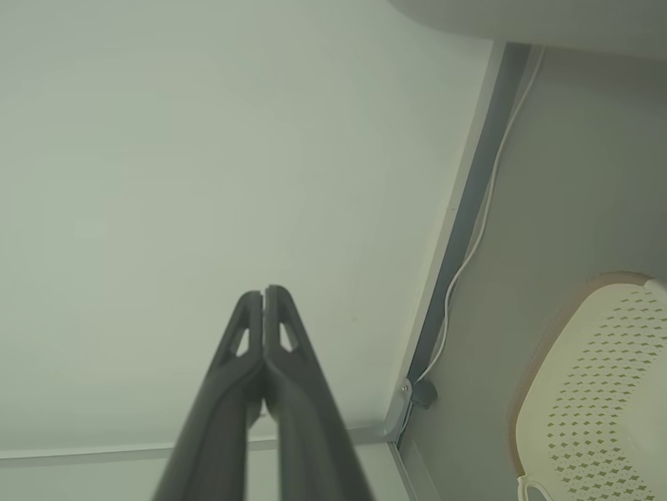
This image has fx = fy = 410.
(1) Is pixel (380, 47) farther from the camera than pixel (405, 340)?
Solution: no
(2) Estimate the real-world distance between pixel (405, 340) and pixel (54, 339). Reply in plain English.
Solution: It comes to 31.1 inches.
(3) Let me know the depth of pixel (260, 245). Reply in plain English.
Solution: Roughly 31.2 inches from the viewpoint.
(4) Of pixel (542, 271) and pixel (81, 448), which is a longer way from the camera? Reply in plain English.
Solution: That's pixel (81, 448).
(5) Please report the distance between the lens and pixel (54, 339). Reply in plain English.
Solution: Estimated at 29.8 inches.
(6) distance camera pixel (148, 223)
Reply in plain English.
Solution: Roughly 27.8 inches from the viewpoint.
